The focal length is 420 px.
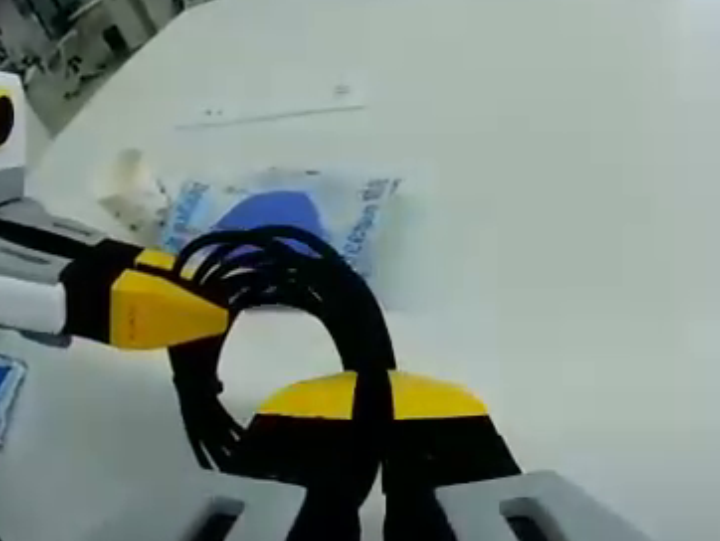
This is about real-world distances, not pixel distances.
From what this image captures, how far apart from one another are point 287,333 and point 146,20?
4.380 m

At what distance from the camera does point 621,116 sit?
0.303 metres

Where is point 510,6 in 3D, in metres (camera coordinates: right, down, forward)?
(0.206, -0.344, 0.458)

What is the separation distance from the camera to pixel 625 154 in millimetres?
281

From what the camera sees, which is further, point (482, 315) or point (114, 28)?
point (114, 28)

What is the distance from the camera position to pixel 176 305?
5.78 inches

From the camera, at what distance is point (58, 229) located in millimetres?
164

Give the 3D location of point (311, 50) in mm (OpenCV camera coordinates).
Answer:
(-70, -307, 534)

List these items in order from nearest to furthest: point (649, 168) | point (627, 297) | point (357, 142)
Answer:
1. point (627, 297)
2. point (649, 168)
3. point (357, 142)

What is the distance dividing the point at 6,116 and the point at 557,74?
447 mm

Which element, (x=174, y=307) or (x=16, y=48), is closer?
(x=174, y=307)

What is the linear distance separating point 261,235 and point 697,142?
34.8cm

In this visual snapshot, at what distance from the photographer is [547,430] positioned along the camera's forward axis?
205mm

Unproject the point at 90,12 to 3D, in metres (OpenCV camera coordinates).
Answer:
(-3.208, -2.788, 3.467)

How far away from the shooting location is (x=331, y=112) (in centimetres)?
42.7

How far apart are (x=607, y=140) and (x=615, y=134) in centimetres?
1.2

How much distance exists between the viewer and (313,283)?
15.7cm

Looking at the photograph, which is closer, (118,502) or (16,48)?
(118,502)

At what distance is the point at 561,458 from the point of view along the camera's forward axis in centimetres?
19.4

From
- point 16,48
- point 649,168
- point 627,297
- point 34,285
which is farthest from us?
point 16,48

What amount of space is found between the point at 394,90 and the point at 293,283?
32.9cm

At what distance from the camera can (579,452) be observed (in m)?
0.192

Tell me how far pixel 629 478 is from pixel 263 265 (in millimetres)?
215
